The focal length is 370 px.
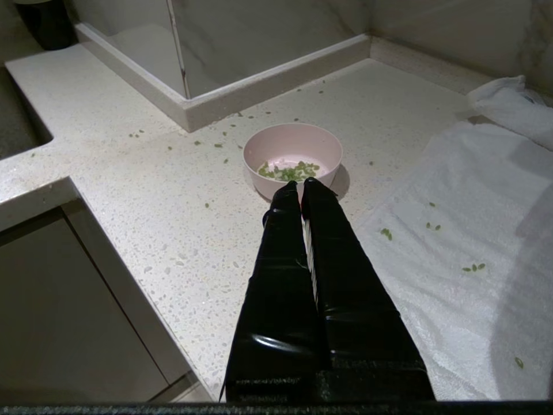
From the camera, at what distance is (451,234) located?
0.401m

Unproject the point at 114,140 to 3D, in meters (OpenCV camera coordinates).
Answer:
(-0.240, -0.098, 0.549)

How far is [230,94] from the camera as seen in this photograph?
1.885 ft

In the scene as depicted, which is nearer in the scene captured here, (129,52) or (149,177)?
(149,177)

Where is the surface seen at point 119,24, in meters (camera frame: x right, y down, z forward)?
(-0.264, -0.307, 0.622)

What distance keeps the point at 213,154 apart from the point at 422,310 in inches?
13.05

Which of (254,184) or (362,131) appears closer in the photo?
(254,184)

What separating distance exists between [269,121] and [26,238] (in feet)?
1.266

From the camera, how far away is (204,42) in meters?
0.516

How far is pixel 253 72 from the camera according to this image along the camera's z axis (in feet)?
1.953

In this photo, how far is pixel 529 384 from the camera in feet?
0.934

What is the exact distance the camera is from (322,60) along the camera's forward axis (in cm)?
66.7

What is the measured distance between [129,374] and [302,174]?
2.202ft

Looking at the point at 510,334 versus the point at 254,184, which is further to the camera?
the point at 254,184

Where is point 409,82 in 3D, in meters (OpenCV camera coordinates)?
(0.234, -0.222, 0.659)

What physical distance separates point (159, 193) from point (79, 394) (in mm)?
573

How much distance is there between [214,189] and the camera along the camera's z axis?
46.7 cm

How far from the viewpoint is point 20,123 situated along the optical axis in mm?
840

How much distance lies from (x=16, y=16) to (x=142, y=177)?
64.6 centimetres

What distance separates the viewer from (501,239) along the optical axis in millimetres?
393

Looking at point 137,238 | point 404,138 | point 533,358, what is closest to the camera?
point 533,358

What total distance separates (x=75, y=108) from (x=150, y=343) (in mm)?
517

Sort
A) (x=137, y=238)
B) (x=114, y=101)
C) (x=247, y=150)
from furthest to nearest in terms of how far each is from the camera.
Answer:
1. (x=114, y=101)
2. (x=247, y=150)
3. (x=137, y=238)
